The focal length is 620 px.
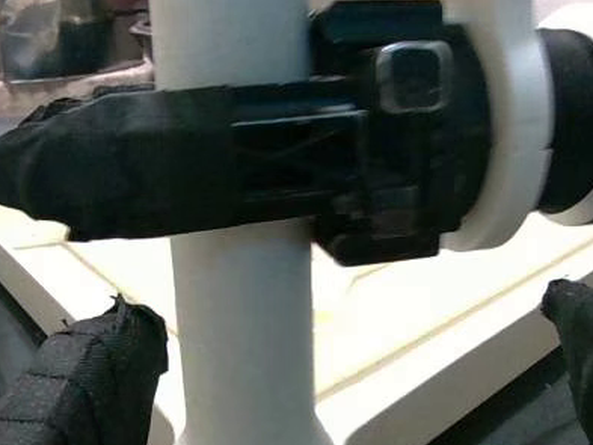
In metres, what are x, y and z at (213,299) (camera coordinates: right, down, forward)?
(-0.017, 0.016, 0.128)

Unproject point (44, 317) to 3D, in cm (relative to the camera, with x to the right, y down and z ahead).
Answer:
(-11.8, 4.5, 28.9)

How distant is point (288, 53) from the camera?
114 mm

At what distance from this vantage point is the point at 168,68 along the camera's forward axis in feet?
0.384

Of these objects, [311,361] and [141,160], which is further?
[311,361]

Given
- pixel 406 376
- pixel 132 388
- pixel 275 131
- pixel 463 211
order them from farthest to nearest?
pixel 406 376, pixel 463 211, pixel 275 131, pixel 132 388

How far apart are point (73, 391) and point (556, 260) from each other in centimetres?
25.1

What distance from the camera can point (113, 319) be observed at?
8.9 centimetres

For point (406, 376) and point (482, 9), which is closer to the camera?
point (482, 9)

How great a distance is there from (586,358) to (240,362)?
0.074m

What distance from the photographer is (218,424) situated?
5.75 inches

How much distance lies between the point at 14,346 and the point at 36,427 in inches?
9.79

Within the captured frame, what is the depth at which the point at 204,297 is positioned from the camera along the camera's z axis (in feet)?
0.424

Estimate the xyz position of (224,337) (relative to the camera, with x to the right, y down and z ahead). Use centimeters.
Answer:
(-1.6, 2.5, 13.3)

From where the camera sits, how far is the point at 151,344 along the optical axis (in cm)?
9.5

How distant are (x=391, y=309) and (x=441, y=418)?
4.8 centimetres

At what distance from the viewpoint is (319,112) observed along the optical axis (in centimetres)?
10.8

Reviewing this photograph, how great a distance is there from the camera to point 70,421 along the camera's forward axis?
2.69 inches

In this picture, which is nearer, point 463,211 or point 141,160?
point 141,160

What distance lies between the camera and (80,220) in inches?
4.05

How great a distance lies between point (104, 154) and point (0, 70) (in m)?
0.929

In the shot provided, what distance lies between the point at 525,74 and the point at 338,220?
4.7 centimetres

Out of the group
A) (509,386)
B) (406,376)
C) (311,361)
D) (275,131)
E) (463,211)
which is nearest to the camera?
(275,131)
